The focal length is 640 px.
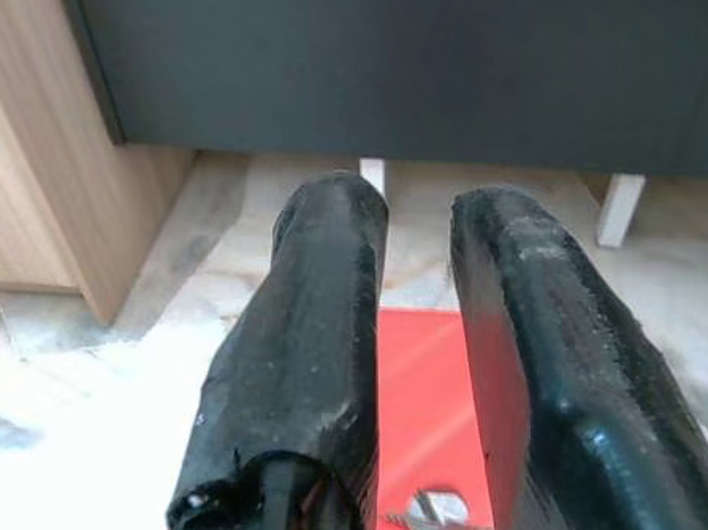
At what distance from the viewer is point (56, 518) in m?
0.796

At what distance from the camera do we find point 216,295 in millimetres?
1032

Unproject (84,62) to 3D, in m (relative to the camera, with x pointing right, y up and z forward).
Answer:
(-0.352, 0.266, 0.840)

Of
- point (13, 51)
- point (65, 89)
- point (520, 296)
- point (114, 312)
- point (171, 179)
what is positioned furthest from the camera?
point (171, 179)

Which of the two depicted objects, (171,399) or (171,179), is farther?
(171,179)

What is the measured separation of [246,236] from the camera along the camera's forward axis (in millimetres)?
1125

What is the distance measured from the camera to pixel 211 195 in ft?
3.950

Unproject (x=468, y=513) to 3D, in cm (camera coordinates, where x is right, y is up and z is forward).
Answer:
(5.6, -12.2, 32.2)

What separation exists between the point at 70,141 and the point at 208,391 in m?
0.863

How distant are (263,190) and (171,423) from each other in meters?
0.490

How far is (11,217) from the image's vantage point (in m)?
0.828

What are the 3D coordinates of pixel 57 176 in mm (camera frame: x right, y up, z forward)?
(-371, 113, 815)

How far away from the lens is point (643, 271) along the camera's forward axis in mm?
1027

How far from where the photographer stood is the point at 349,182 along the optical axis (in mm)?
92

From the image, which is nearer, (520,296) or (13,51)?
(520,296)

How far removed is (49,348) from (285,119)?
484mm

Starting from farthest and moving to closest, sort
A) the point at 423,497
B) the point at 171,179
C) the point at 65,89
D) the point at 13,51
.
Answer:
the point at 171,179, the point at 65,89, the point at 13,51, the point at 423,497

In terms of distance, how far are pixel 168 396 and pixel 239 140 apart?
0.368 metres

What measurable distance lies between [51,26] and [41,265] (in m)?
0.316

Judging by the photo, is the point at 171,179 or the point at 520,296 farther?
the point at 171,179

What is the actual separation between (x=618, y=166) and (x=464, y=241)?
853mm

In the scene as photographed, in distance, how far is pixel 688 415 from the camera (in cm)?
6.2

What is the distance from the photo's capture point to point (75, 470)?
32.89 inches
